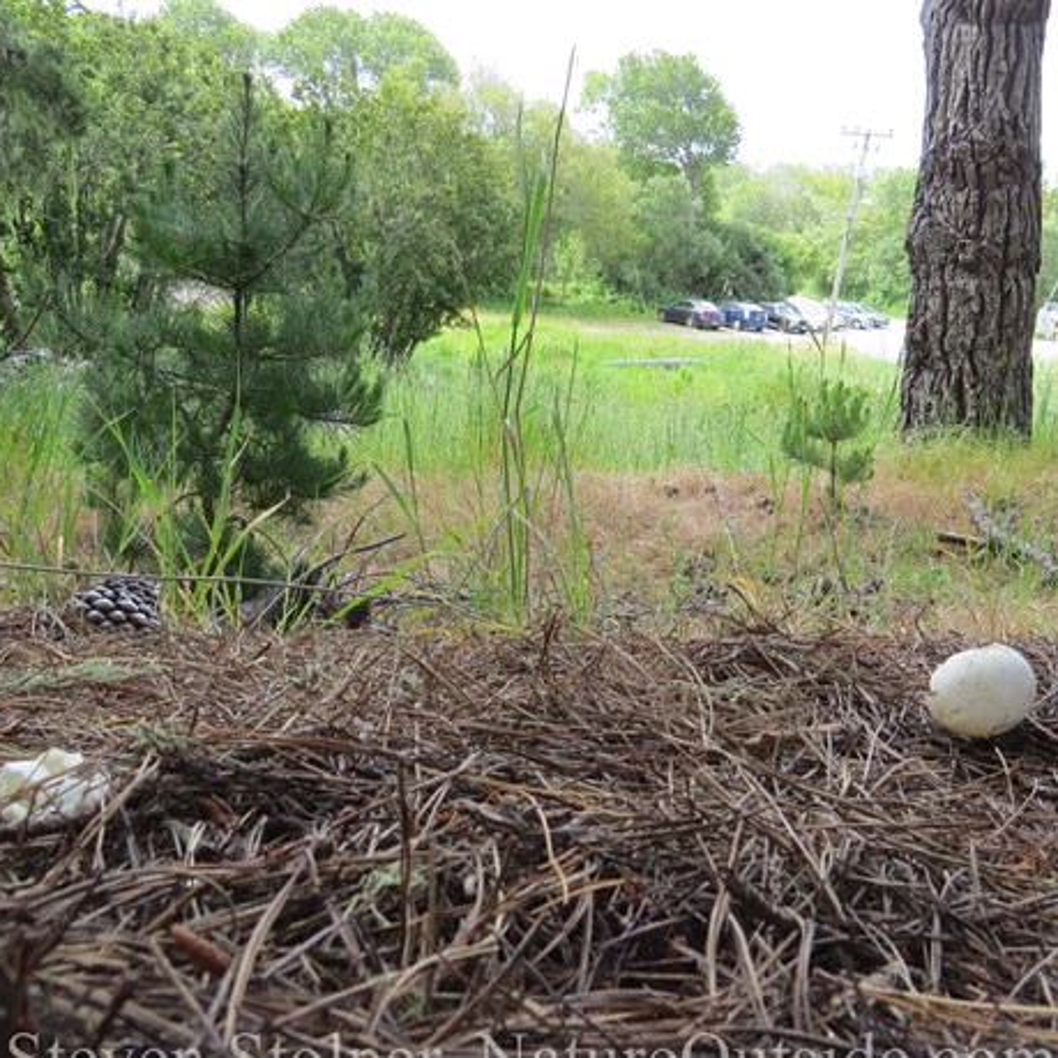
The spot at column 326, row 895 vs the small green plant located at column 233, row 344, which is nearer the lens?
the spot at column 326, row 895

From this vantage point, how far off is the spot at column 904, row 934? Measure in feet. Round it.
approx. 5 feet

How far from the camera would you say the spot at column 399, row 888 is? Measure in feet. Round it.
approx. 5 feet

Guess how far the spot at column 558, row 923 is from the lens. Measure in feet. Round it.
approx. 5 feet

